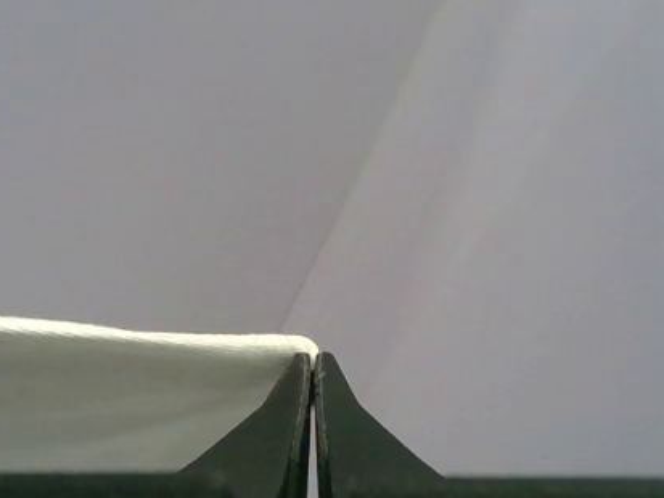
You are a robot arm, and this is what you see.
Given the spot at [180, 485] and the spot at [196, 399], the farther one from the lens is the spot at [196, 399].
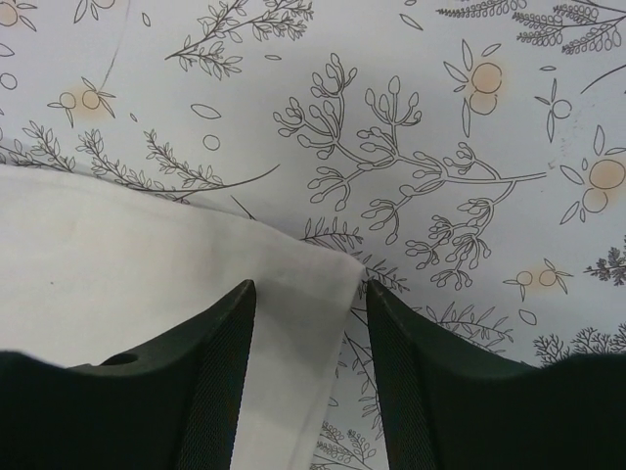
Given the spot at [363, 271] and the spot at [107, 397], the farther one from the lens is the spot at [363, 271].
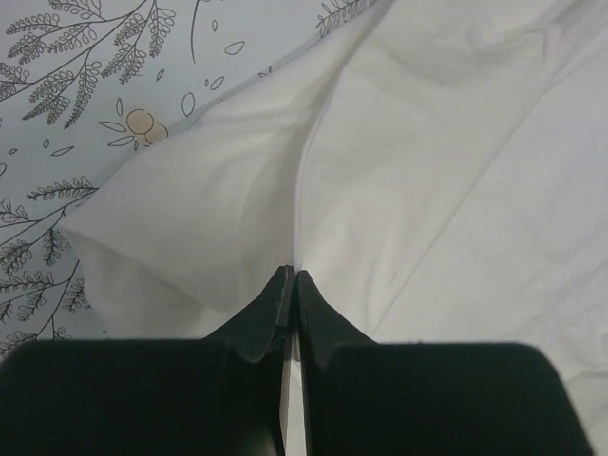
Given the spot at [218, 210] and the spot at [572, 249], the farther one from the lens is the spot at [572, 249].
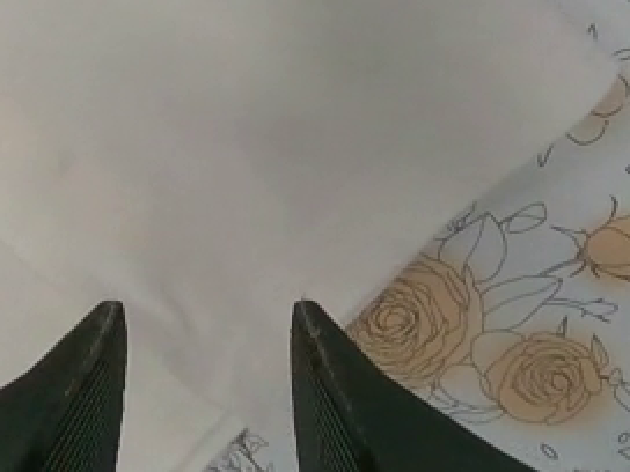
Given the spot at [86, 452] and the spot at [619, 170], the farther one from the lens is the spot at [619, 170].
